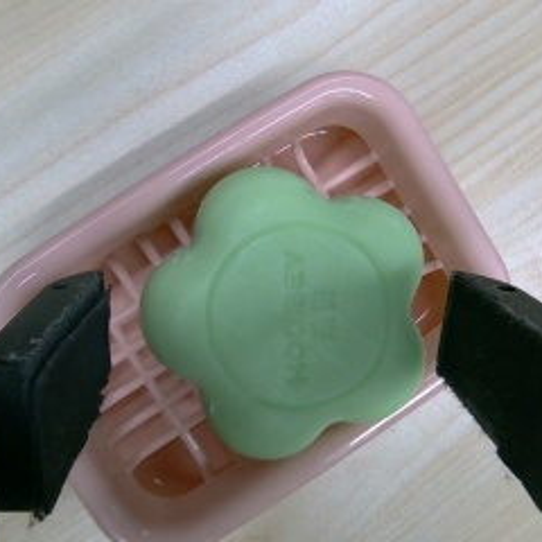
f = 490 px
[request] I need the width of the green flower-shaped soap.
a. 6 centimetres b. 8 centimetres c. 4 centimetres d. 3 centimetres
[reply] a
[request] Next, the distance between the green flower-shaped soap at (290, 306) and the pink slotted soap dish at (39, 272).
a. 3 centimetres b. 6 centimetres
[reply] b
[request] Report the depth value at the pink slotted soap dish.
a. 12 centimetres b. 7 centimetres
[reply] a
